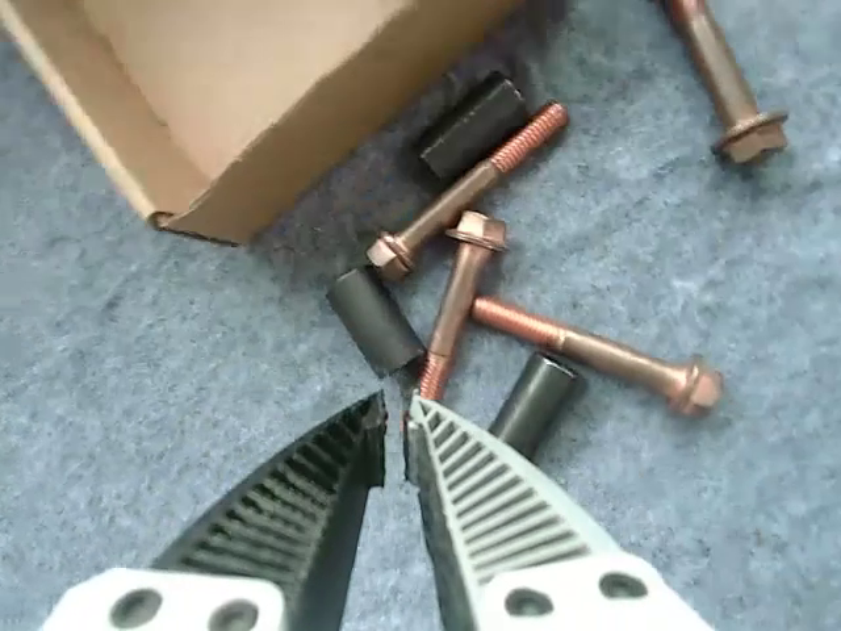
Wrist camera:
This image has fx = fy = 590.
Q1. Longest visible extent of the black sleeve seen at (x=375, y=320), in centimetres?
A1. 3.5 cm.

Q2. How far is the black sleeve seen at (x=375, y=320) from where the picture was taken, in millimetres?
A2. 185 mm.

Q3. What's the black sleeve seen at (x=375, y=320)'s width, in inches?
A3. 0.7 in.

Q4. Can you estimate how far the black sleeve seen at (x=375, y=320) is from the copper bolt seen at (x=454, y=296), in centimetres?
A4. 2.6 cm.

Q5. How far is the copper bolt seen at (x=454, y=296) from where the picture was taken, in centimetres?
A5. 18.5 cm.

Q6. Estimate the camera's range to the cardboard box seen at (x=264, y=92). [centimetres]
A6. 20.8 cm.

